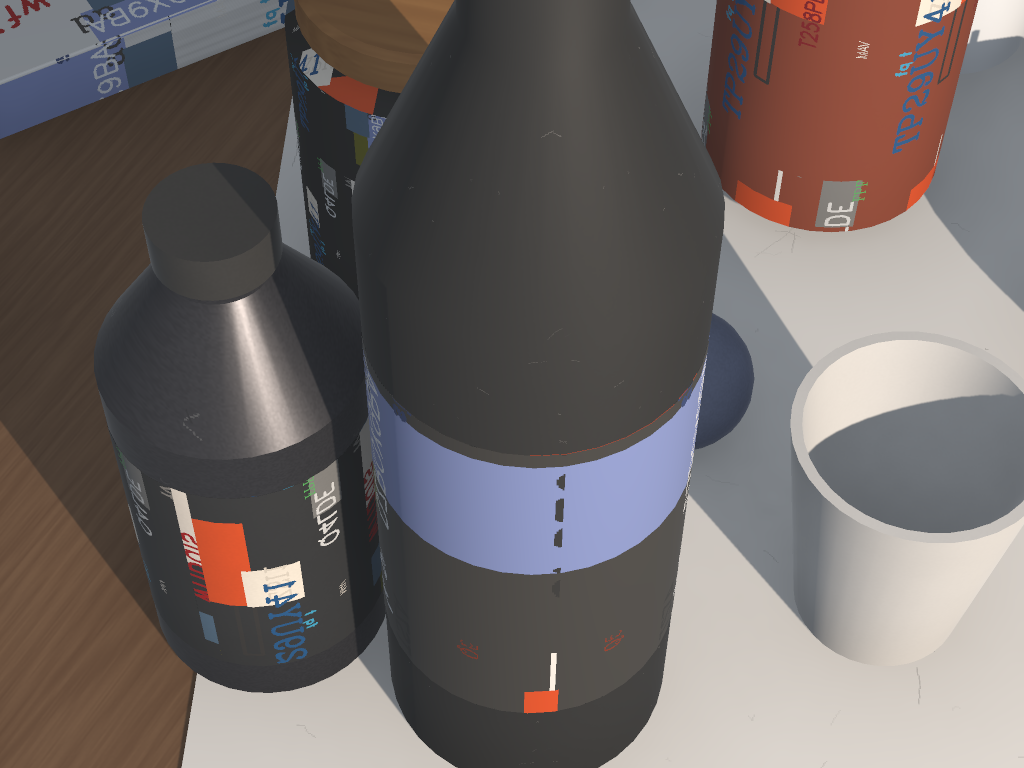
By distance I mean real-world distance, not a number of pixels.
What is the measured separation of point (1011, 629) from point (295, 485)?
21.6 centimetres

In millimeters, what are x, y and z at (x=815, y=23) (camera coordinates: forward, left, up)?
(570, -89, 105)

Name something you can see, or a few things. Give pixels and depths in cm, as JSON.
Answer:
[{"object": "bottle", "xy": [244, 438], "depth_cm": 44.9}]

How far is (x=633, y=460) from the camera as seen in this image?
0.41 meters

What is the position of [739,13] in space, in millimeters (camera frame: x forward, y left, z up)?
(591, -69, 112)

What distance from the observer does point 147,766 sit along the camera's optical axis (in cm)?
52.5

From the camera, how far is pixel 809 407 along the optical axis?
51.0 cm

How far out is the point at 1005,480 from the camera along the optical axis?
1.703 feet

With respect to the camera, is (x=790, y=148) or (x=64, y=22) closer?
(x=790, y=148)

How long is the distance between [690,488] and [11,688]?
20.3 centimetres

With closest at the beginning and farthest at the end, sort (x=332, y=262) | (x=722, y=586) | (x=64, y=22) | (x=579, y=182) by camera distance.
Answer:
(x=579, y=182), (x=722, y=586), (x=332, y=262), (x=64, y=22)

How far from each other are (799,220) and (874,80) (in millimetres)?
64

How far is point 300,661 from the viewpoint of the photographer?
0.53 m

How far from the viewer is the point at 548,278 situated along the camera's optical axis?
1.205ft

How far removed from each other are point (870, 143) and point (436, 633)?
0.749 feet

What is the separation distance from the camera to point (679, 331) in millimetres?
390

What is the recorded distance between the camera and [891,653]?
0.54 metres

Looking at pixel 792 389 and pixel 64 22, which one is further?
pixel 64 22
